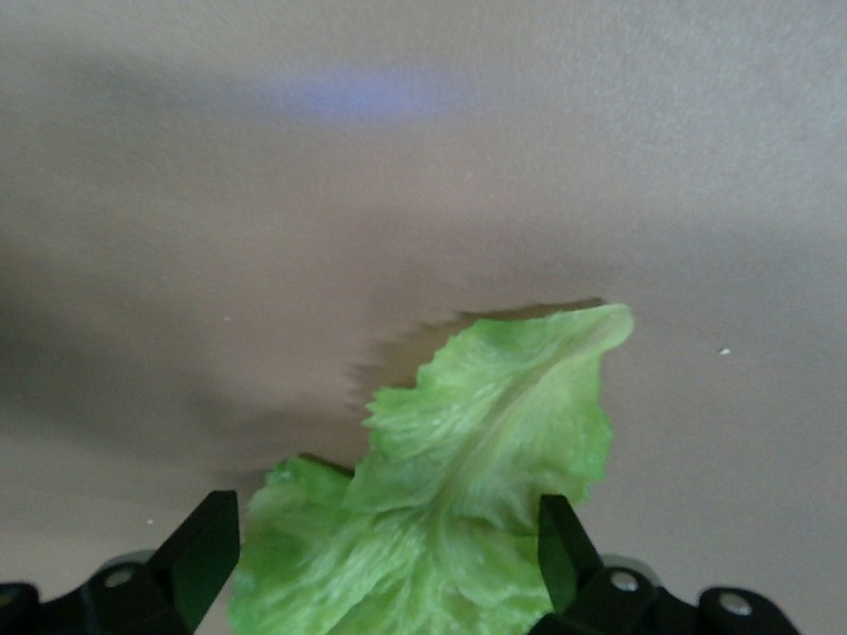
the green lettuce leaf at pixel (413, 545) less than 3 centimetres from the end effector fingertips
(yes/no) Yes.
